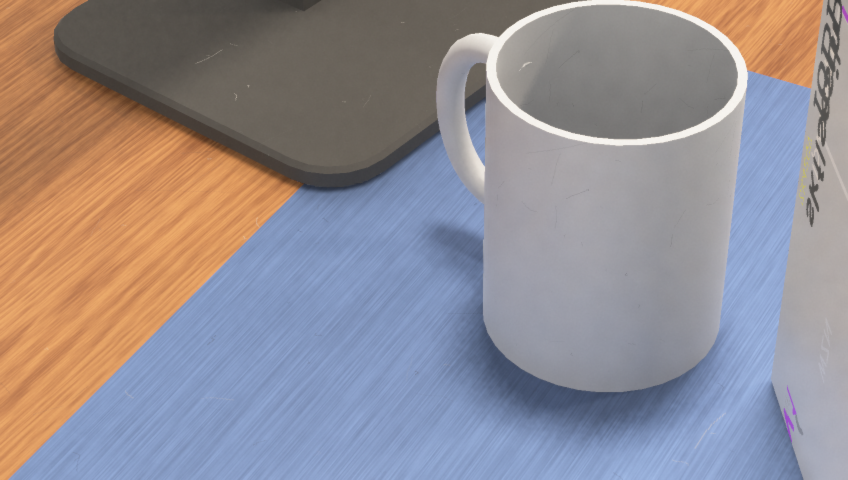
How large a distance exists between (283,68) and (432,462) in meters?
0.220

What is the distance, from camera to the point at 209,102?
77.7 cm

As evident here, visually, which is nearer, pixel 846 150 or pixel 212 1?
pixel 846 150

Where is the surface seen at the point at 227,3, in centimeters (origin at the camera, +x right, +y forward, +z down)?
(-8.3, 83.4, -9.9)

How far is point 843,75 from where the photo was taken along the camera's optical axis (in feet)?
1.822

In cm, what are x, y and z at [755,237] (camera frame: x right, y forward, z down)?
(12.1, 72.5, -0.1)

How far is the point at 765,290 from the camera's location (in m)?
0.702

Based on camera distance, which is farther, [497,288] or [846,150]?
[497,288]

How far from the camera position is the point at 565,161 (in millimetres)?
606

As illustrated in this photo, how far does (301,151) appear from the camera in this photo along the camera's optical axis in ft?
2.466

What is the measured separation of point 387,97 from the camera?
0.779 metres

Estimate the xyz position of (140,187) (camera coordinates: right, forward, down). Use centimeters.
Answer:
(-10.7, 75.2, -2.0)

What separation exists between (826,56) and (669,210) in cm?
7.4

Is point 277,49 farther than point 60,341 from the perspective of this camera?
Yes

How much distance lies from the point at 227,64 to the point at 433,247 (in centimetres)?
13.4

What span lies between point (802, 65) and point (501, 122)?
0.772ft

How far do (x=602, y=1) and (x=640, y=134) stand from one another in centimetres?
5.4

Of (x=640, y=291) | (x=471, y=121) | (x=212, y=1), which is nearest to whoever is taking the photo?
(x=640, y=291)

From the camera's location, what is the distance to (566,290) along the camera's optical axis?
63.8cm

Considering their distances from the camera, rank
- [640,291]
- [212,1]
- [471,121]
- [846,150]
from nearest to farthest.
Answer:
[846,150]
[640,291]
[471,121]
[212,1]

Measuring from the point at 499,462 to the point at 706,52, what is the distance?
0.493ft

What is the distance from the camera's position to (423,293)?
702 millimetres

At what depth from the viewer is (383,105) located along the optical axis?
2.542 feet
